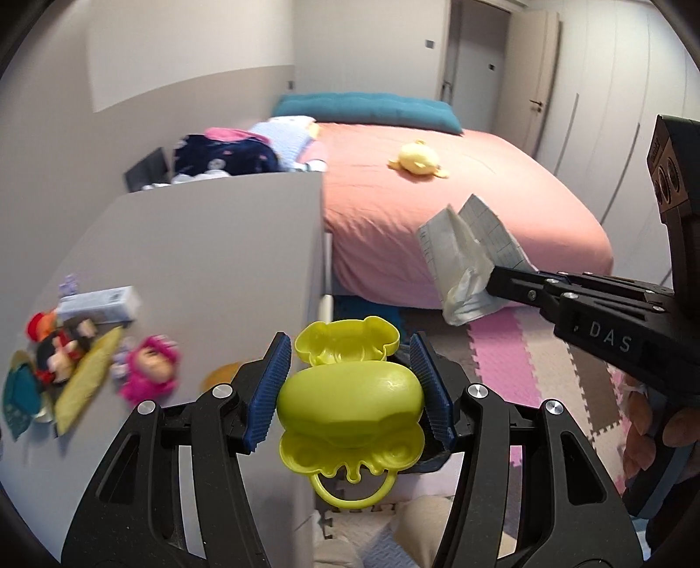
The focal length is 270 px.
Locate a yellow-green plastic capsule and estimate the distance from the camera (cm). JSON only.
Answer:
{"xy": [350, 403], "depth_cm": 8.1}

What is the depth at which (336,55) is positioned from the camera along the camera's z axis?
2.068 metres

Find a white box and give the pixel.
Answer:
[102,304]

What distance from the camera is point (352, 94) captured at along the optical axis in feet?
5.780

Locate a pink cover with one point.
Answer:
(460, 205)

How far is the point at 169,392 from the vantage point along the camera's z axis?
17.0 cm

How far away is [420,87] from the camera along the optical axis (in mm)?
2367

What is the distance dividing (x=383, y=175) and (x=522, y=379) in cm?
105.0

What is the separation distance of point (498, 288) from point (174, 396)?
24.9 centimetres

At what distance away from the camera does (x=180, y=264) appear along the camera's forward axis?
0.910 feet

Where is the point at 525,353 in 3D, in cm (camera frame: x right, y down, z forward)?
(78.1, 33.4, 100.5)

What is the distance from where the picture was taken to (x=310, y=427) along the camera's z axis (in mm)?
79

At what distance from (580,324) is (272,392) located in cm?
12.4

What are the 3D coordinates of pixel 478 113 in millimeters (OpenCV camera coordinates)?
(1920, -2522, 3209)

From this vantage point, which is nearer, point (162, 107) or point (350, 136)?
point (162, 107)

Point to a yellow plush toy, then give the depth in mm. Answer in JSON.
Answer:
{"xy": [417, 159], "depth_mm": 1061}

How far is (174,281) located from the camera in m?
0.257

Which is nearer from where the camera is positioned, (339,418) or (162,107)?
(339,418)

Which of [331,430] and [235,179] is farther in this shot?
[235,179]

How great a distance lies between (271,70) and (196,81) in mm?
1145

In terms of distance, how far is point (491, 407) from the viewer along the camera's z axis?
0.066 m
